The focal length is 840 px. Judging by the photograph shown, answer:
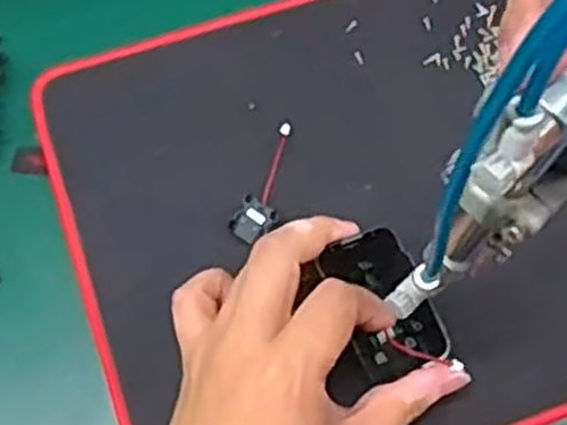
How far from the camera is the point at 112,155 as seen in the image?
0.459 meters

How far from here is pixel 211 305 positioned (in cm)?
40.6

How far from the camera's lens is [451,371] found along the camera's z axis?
38.4 cm

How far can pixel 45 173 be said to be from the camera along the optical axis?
0.453 meters

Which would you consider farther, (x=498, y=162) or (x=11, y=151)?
(x=11, y=151)

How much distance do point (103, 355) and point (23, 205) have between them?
0.093 meters

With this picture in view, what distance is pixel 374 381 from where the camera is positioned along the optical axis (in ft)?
1.281

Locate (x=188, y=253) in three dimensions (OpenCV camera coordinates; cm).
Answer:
(-5.1, 2.1, 45.0)

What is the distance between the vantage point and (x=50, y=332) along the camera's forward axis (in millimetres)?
430

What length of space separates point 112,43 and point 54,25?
0.114ft

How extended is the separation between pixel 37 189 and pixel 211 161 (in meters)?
0.095

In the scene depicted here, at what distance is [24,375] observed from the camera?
42.6 centimetres

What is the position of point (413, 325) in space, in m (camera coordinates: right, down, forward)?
(0.061, 0.053, 0.401)

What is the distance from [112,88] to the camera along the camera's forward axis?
46.6 cm

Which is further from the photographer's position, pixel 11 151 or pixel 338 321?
pixel 11 151

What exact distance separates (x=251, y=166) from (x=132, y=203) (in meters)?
0.068

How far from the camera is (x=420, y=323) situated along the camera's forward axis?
400 millimetres

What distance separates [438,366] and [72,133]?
229mm

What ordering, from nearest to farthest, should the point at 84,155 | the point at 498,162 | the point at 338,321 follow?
1. the point at 498,162
2. the point at 338,321
3. the point at 84,155

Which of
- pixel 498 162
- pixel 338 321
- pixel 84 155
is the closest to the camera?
pixel 498 162

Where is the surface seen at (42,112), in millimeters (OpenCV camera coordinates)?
(-133, -55, 461)

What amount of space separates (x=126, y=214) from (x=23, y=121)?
8.2 cm
